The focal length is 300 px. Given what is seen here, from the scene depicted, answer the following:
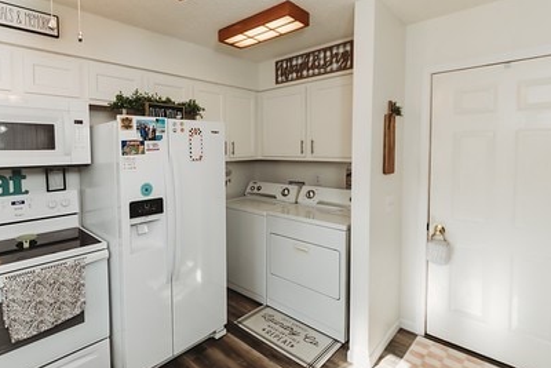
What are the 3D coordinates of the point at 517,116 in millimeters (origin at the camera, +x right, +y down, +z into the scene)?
(1506, -452, 2214)

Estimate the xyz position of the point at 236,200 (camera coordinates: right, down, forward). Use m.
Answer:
(-0.47, 0.17, 3.27)

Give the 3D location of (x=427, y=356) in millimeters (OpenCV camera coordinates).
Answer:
(1023, 1199, 2446)

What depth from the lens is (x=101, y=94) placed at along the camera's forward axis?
193 centimetres

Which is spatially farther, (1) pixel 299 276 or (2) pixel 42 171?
(1) pixel 299 276

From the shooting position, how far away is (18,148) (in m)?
1.55

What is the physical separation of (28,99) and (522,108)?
10.2ft

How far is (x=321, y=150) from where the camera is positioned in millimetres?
2885

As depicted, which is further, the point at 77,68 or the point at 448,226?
the point at 448,226

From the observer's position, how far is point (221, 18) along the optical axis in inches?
82.2

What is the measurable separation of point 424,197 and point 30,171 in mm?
2920

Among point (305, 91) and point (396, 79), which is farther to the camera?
point (305, 91)

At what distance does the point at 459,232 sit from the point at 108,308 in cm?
250

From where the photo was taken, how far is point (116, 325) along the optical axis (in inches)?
70.6

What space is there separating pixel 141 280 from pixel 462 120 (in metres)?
2.45

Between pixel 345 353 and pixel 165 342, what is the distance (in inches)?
50.1

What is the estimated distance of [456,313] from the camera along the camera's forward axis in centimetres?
256

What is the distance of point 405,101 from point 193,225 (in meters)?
1.90

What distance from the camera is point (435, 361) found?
239cm

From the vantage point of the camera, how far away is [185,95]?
8.26 feet

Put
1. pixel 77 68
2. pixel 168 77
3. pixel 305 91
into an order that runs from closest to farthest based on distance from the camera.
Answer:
pixel 77 68 < pixel 168 77 < pixel 305 91

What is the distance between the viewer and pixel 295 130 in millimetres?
3044

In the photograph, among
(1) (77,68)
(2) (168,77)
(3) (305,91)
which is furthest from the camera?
(3) (305,91)
